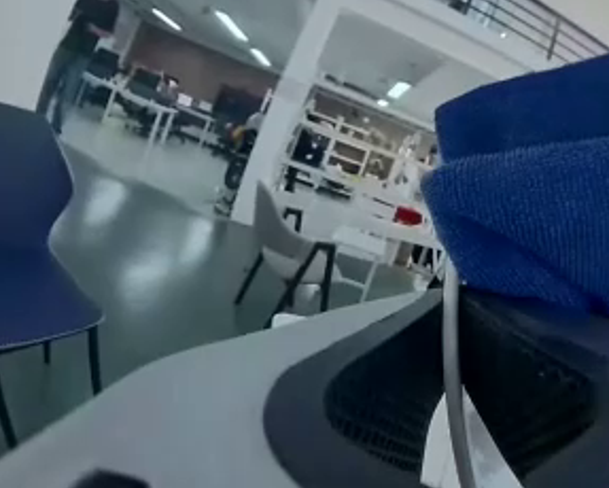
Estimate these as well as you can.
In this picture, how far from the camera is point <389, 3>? 252.9 centimetres.
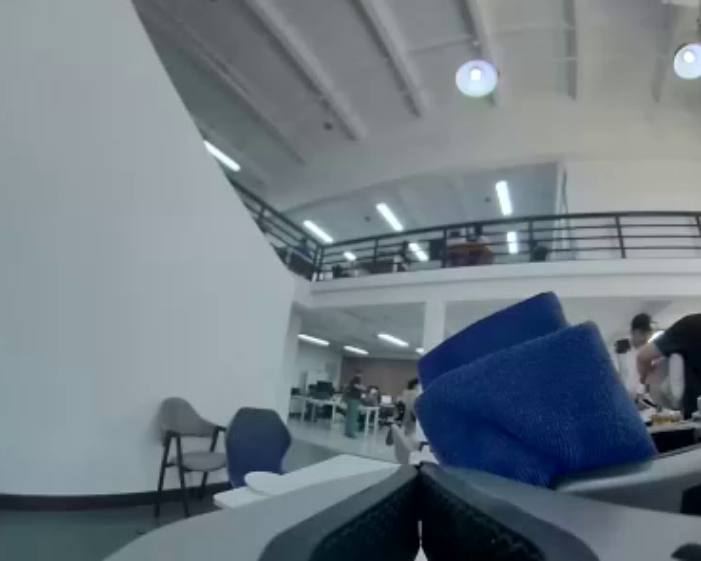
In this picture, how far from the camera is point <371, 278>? 459.4 centimetres.
